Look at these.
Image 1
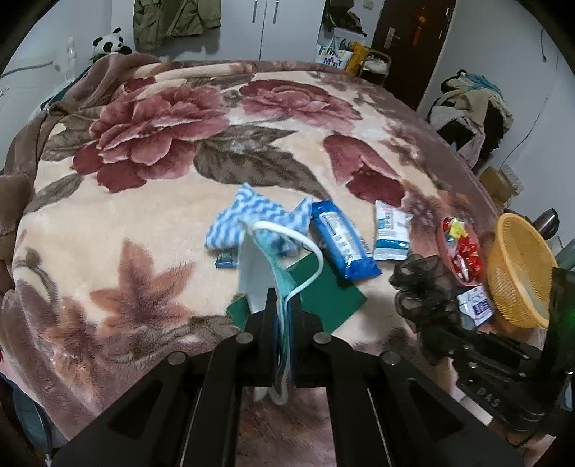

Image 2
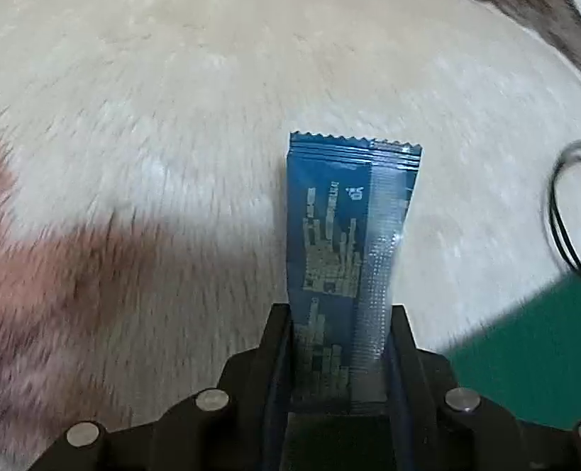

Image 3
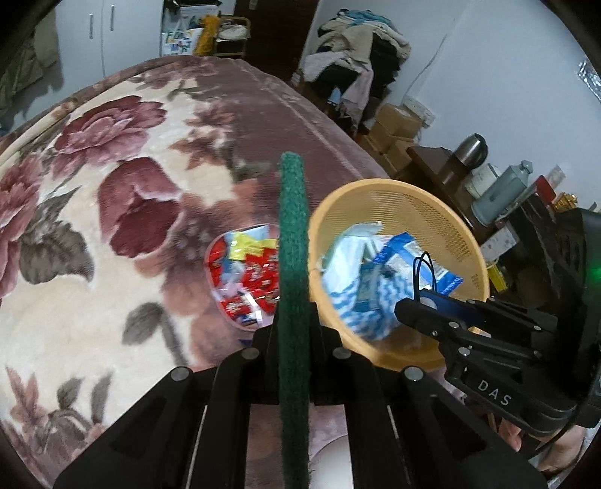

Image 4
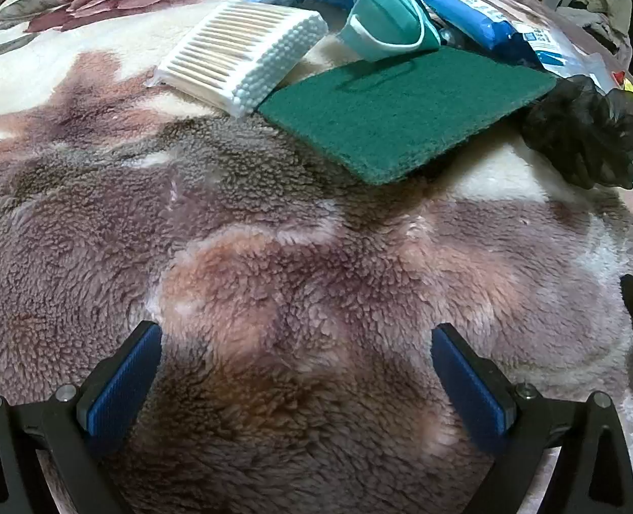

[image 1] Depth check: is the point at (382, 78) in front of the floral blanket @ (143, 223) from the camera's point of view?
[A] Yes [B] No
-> [B] No
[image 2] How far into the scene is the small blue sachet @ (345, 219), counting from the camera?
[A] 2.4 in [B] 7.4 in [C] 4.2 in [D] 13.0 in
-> [C] 4.2 in
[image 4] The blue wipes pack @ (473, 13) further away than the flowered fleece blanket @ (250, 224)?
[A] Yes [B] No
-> [A] Yes
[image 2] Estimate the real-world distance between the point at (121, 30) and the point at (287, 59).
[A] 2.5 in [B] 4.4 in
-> [A] 2.5 in
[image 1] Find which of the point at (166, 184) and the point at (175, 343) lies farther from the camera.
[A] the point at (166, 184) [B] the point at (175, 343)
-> [A] the point at (166, 184)
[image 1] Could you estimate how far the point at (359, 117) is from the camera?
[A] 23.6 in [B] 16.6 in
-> [A] 23.6 in
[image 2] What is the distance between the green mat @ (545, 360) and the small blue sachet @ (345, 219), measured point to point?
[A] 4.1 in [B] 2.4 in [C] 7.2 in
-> [A] 4.1 in
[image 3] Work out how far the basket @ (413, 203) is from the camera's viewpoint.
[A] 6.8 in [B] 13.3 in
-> [B] 13.3 in
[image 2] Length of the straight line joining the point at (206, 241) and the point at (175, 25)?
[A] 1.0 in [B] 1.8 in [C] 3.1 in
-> [C] 3.1 in
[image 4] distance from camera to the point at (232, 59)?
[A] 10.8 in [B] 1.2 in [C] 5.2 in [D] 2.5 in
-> [C] 5.2 in
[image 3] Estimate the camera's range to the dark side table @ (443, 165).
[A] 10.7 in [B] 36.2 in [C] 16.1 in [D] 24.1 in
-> [B] 36.2 in
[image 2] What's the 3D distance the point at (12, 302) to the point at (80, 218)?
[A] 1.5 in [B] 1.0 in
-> [A] 1.5 in
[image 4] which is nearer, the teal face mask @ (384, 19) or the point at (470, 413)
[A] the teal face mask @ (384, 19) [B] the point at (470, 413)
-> [B] the point at (470, 413)
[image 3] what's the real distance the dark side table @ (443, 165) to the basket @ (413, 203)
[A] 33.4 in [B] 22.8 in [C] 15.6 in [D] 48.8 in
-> [A] 33.4 in
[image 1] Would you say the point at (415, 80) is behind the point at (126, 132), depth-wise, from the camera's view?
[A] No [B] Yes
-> [B] Yes
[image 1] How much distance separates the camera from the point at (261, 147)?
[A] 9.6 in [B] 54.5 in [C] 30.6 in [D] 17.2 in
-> [D] 17.2 in
